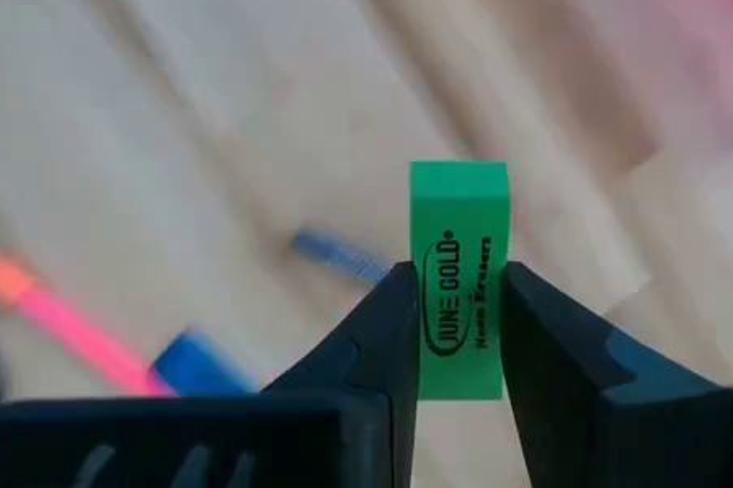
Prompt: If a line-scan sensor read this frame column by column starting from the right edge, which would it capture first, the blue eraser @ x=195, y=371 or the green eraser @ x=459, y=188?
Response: the green eraser

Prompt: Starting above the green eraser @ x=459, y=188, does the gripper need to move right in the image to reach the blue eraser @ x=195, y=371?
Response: no

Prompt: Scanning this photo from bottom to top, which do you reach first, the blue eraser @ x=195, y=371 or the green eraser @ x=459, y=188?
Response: the blue eraser

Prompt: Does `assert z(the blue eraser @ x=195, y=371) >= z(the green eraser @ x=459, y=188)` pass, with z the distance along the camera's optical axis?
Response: yes

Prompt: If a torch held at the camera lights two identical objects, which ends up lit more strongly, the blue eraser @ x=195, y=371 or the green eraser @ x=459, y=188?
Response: the green eraser

